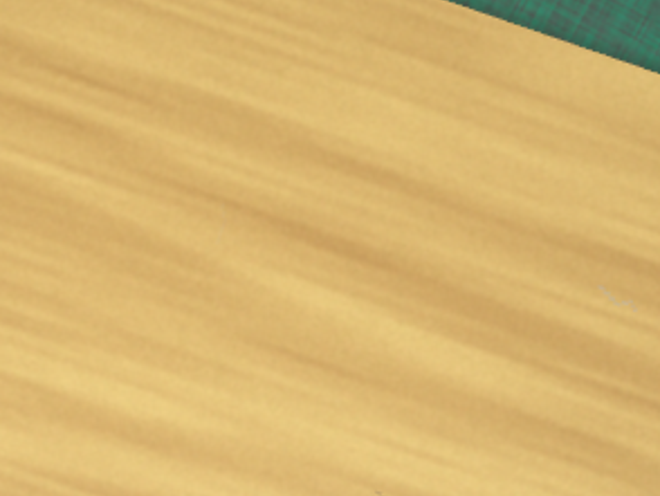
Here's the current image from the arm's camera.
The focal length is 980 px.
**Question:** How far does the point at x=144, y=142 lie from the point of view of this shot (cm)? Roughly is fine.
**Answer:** Approximately 22 centimetres

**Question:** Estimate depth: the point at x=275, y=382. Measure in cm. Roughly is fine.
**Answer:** Approximately 22 centimetres

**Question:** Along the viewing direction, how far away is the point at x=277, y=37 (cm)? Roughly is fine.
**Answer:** Approximately 23 centimetres

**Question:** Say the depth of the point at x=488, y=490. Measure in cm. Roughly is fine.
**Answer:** Approximately 23 centimetres

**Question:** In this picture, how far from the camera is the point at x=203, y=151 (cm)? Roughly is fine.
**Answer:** Approximately 22 centimetres

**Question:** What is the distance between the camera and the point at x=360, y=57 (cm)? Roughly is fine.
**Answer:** Approximately 23 centimetres

